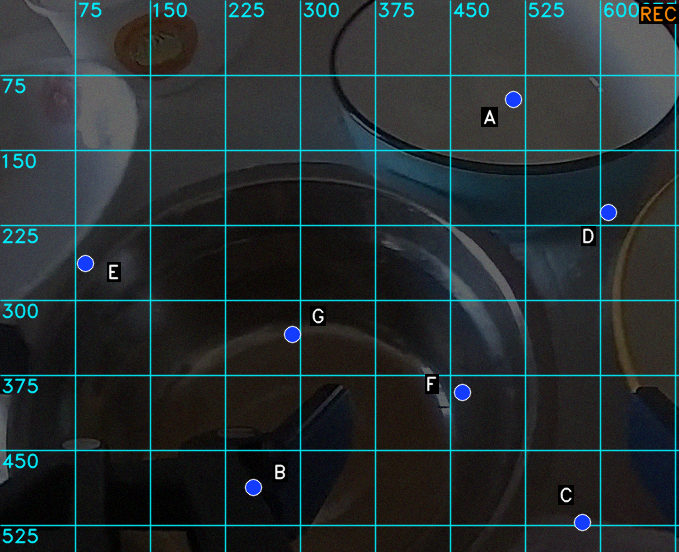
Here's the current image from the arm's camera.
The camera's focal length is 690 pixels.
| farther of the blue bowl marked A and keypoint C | blue bowl marked A |
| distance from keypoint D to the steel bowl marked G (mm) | 144 |
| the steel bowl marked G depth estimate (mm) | 272 |
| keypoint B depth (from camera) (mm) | 84 |
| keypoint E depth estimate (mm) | 241 |
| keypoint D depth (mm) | 286 |
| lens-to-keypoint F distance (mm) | 229 |
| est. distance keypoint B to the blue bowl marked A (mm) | 260 |
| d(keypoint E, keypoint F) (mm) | 139 |
